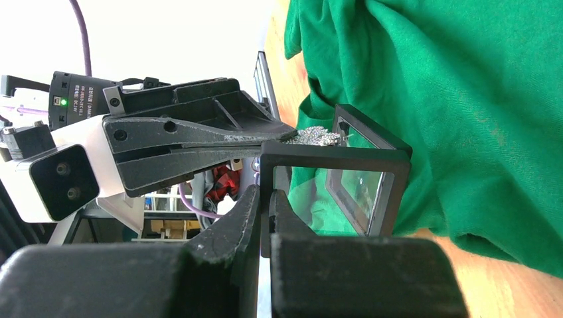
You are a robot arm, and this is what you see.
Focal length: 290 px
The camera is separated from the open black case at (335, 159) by 12.9 centimetres.
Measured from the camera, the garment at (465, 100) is 12.6 centimetres away.
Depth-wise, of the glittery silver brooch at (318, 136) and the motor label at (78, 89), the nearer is the glittery silver brooch.
